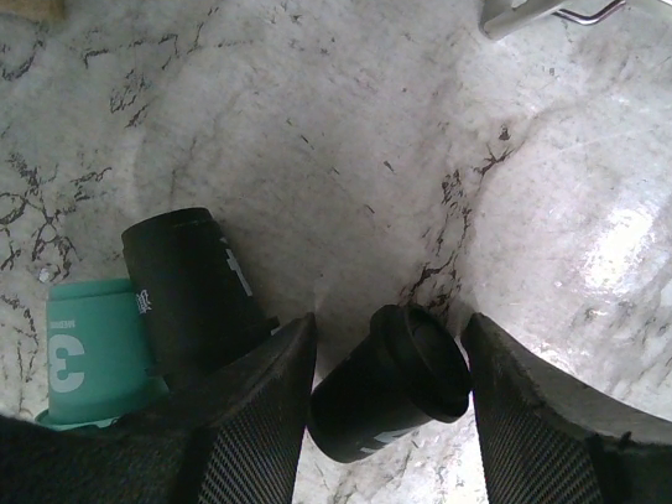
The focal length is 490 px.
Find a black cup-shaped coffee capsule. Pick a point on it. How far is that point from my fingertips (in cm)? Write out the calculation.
Where the fingertips would meet: at (380, 330), depth: about 14.9 cm
Black cup-shaped coffee capsule: at (204, 321), depth: about 12.1 cm
Ahead = object depth - fingertip depth = 12.1 - 14.9 = -2.8 cm
Right of the fingertips: about -4.3 cm
Down from the fingertips: about -0.6 cm
Total distance = sqrt(ahead^2 + right^2 + down^2) = sqrt((-2.8)^2 + (-4.3)^2 + (-0.6)^2) = 5.2 cm
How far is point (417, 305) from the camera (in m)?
0.144
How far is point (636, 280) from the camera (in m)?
0.151
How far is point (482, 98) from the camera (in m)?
0.139
